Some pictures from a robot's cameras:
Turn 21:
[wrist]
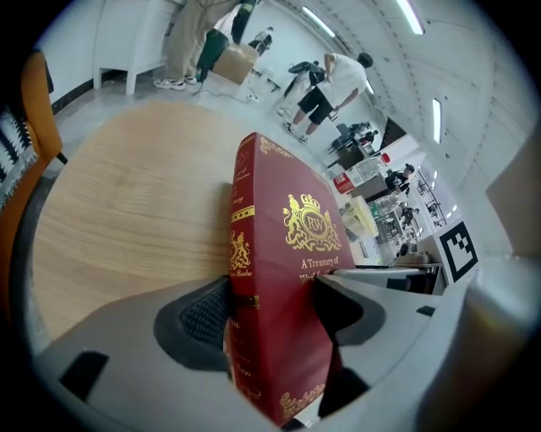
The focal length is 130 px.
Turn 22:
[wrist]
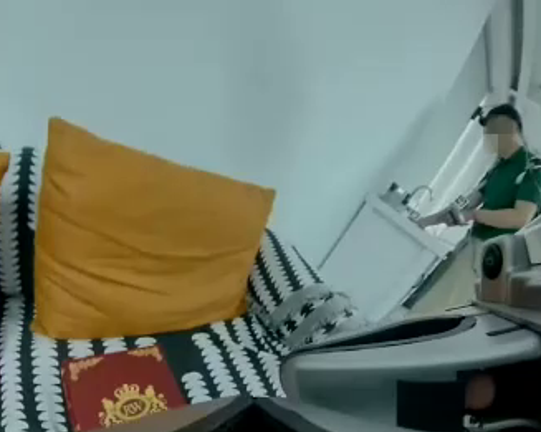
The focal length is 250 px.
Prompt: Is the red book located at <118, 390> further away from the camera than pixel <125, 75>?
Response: No.

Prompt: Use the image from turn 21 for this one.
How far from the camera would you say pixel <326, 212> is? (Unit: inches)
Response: The depth is 5.4 inches.

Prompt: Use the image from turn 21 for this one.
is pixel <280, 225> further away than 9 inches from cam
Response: No.

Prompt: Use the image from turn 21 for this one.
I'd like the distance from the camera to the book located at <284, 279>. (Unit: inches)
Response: It's roughly 3.0 inches from the lens.

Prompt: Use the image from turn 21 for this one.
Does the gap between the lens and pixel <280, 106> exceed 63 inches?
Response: Yes.

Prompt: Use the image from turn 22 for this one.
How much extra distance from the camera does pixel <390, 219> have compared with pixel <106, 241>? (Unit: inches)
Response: That's about 35.3 inches.

